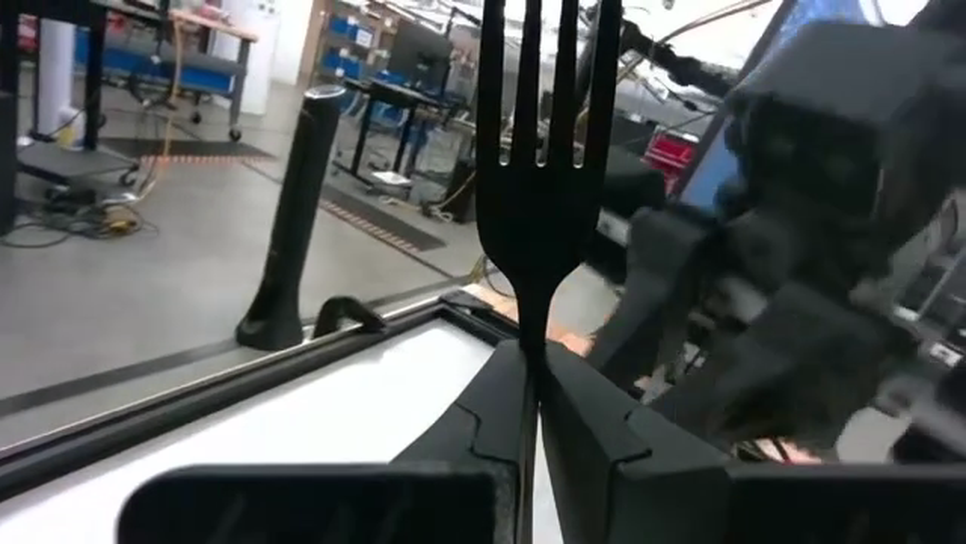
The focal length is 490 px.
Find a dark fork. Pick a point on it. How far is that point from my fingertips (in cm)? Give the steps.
Where the fingertips would meet: pixel (532, 362), depth ≈ 11.0 cm
Dark fork: pixel (538, 198), depth ≈ 9.6 cm
Forward = object depth − fingertip depth = 9.6 − 11.0 = -1.4 cm
Right of the fingertips ≈ 0.0 cm
Down from the fingertips ≈ -3.4 cm
Total distance = √(forward² + right² + down²) = √((-1.4)² + 0.0² + (-3.4)²) = 3.7 cm
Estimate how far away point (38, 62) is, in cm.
259.8
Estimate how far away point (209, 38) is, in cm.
412.1
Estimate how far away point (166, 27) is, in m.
2.663
